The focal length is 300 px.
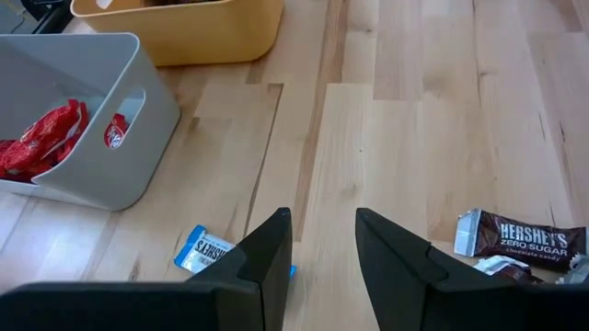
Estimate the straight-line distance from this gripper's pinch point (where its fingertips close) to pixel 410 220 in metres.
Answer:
0.126

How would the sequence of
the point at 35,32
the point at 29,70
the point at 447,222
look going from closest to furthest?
the point at 447,222
the point at 29,70
the point at 35,32

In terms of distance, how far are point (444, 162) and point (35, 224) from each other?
1.190 ft

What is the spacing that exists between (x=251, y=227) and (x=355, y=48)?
0.676ft

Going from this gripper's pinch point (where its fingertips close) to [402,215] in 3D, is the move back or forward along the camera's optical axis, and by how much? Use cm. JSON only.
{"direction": "forward", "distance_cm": 10.5}

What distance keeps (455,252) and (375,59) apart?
0.190m

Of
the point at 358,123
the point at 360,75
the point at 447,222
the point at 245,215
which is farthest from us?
the point at 360,75

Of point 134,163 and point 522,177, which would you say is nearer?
point 522,177

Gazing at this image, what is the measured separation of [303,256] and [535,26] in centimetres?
29.8

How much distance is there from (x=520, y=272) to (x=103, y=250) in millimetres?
302

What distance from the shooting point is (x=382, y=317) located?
81 millimetres

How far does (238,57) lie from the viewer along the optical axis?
0.311 metres

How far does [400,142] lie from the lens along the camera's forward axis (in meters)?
0.243

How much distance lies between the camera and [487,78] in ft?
0.840

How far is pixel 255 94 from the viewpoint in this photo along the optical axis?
0.981 feet

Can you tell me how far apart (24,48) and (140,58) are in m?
0.159

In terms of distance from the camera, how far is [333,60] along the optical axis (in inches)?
11.84

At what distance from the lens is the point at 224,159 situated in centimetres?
26.8

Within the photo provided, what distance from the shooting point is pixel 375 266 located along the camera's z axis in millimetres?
86

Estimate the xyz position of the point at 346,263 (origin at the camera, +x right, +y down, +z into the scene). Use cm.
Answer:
(3.4, 6.6, 20.6)

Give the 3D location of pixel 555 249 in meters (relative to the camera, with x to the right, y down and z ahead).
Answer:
(0.154, 0.048, 0.175)

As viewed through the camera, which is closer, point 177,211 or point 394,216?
point 394,216

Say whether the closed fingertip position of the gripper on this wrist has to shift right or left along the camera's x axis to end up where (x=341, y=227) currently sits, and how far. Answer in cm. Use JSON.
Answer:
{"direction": "right", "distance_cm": 2.3}

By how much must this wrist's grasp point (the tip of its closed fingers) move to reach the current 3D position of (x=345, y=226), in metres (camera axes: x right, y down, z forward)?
(0.025, 0.024, 0.109)

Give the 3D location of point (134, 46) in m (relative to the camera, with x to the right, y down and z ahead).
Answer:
(-0.140, -0.105, 0.255)

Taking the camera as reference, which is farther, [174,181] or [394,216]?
[174,181]

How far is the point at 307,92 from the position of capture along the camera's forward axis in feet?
0.940
